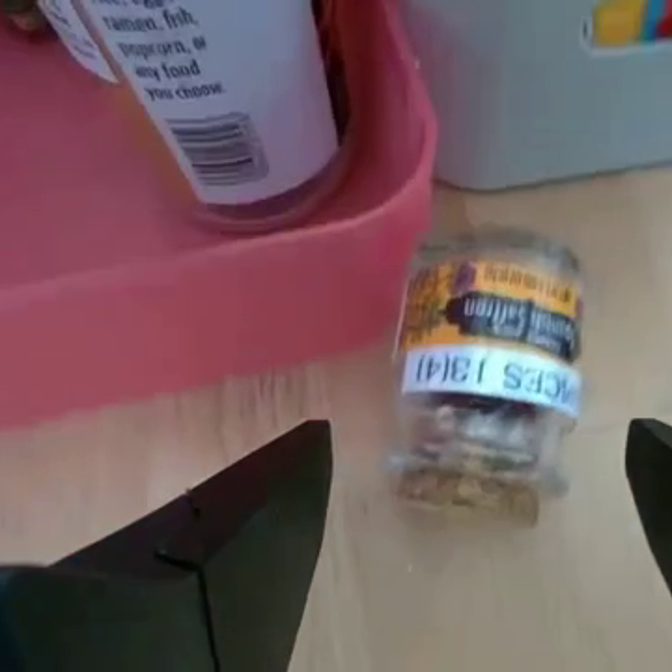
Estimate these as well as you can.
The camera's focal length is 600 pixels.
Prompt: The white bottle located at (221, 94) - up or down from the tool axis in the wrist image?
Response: up

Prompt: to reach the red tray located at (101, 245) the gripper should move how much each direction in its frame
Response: left by 3.9 inches, up by 0.9 inches and forward by 2.6 inches

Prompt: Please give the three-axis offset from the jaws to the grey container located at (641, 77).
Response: right by 1.7 inches, up by 2.5 inches and forward by 2.4 inches

